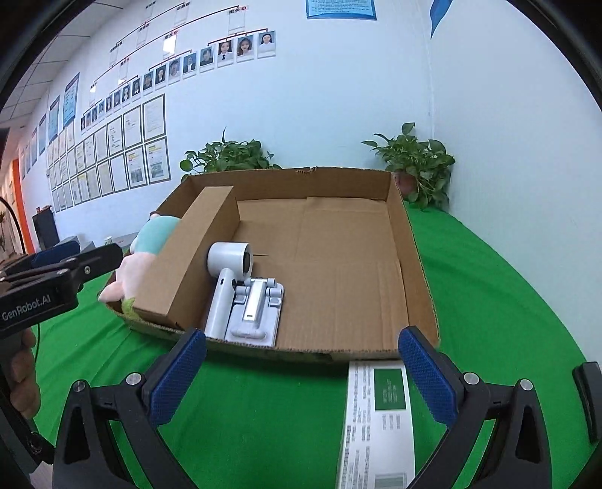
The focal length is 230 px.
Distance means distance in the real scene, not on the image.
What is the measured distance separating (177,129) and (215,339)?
172.2 cm

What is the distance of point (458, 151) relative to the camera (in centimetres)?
76.7

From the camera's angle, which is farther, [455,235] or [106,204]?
[106,204]

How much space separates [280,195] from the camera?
521 millimetres

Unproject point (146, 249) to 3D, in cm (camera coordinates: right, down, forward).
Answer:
(-24.5, -2.0, 30.6)

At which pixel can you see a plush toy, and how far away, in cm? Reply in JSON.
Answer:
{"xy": [151, 248], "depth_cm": 30.7}

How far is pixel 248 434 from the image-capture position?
19.2 centimetres

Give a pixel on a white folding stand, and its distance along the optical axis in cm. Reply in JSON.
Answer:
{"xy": [256, 312], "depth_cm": 31.3}

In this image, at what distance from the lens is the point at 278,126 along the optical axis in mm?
1233

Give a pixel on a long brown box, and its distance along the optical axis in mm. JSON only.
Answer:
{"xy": [196, 256], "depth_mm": 309}

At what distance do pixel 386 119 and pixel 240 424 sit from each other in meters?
1.476

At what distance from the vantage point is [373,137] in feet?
3.858

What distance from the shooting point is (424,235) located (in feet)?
2.158

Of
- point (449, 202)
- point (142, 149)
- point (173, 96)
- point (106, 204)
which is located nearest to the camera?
point (449, 202)

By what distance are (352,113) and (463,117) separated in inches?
26.34

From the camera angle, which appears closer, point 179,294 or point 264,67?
point 179,294

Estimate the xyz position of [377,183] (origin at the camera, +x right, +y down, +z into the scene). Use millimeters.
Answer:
(170, -176, 475)

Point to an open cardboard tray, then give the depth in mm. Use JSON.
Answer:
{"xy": [414, 263], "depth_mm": 308}

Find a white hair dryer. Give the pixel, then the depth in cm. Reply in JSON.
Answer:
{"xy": [230, 278], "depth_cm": 33.2}

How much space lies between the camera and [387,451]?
0.136m

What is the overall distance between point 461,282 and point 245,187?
21.11 inches

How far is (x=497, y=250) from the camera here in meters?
0.538
